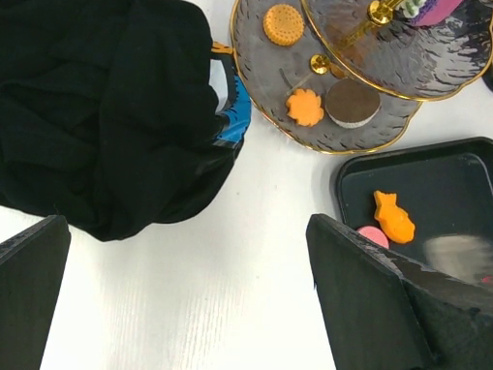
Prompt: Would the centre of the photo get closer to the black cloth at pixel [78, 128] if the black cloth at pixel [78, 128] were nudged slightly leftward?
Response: no

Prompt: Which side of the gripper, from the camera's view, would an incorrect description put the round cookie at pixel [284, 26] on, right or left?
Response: left

